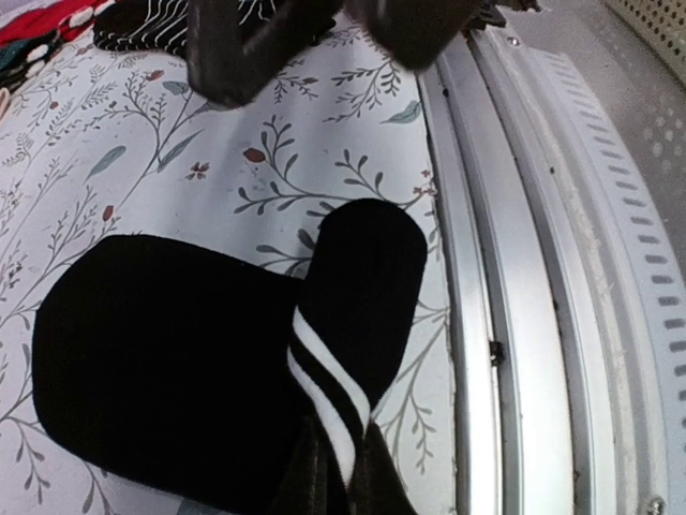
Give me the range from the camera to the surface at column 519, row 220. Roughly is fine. roughly 14 centimeters
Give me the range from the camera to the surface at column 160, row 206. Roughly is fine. roughly 14 centimeters
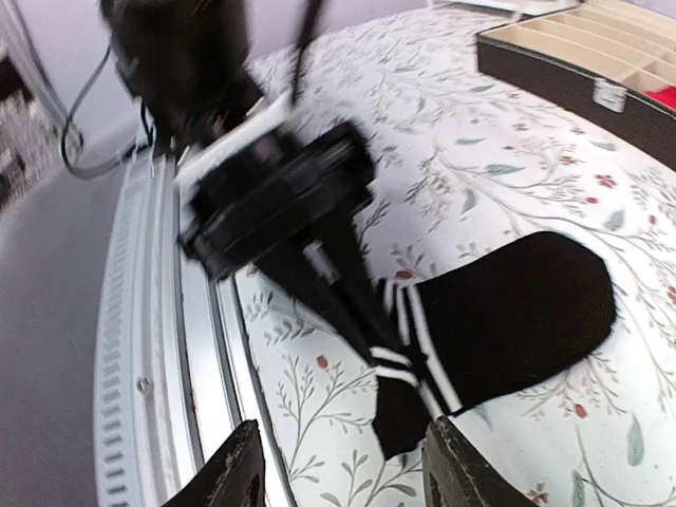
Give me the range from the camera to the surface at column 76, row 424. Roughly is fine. roughly 19 centimeters
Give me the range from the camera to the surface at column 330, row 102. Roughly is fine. roughly 39 centimeters
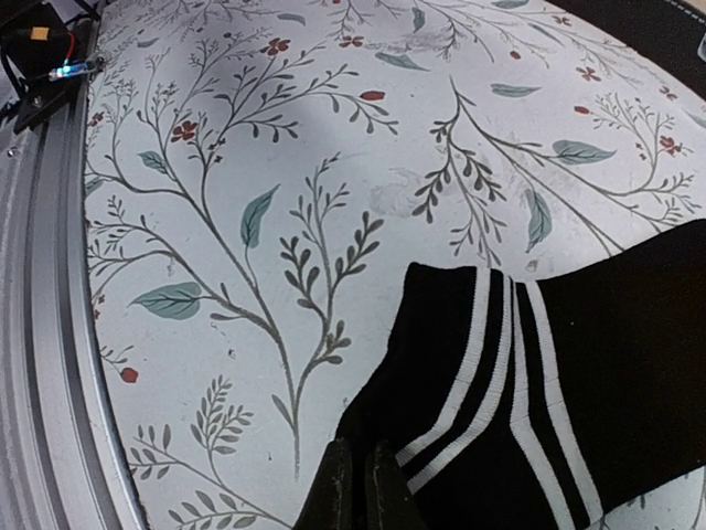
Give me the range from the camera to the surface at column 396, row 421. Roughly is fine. roughly 9 centimeters
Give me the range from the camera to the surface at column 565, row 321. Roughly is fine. roughly 10 centimeters
